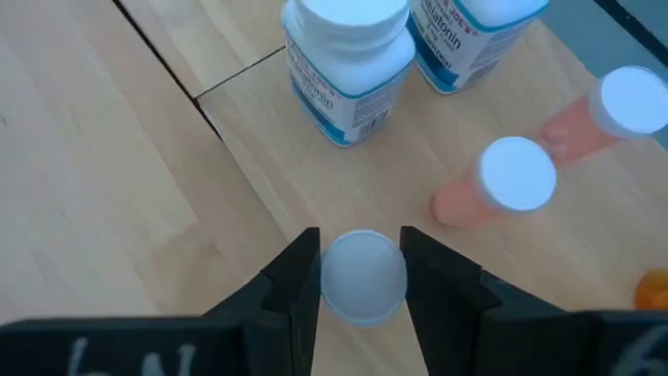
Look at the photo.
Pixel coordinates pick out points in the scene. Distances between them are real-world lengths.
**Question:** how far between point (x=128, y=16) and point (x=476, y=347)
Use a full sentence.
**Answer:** The real-world distance between point (x=128, y=16) and point (x=476, y=347) is approximately 0.305m.

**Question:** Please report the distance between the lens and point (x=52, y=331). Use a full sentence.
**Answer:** From where the picture was taken, point (x=52, y=331) is about 0.035m away.

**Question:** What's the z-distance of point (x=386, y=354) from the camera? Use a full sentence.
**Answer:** The distance from the camera to point (x=386, y=354) is 0.156m.

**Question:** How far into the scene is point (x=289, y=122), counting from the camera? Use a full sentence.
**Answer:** The range from the camera to point (x=289, y=122) is 0.183m.

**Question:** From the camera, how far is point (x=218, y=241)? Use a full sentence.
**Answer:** The camera is separated from point (x=218, y=241) by 0.211m.

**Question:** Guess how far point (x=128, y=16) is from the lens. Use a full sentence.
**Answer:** The distance between the lens and point (x=128, y=16) is 0.253m.

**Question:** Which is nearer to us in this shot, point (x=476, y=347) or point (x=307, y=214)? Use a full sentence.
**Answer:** Of point (x=476, y=347) and point (x=307, y=214), the lower depth value goes to point (x=476, y=347).

